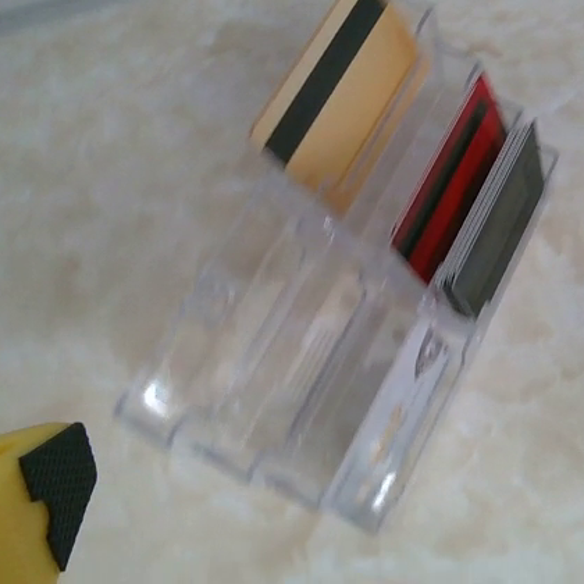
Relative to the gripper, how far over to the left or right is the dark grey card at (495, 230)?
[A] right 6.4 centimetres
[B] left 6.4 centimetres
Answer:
[A] right 6.4 centimetres
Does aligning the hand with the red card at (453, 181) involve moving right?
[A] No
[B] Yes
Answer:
[B] Yes
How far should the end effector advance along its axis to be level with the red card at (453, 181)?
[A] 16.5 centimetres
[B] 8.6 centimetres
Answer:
[A] 16.5 centimetres
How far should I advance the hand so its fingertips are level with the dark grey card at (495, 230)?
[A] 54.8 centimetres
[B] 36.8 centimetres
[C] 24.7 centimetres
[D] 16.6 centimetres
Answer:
[D] 16.6 centimetres
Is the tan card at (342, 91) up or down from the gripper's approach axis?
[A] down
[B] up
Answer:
[B] up
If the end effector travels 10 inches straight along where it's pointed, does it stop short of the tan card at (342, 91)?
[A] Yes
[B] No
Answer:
[B] No
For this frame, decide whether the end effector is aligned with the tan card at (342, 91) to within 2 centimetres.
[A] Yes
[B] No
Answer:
[B] No
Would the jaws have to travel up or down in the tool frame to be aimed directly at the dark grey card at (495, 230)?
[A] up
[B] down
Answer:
[B] down
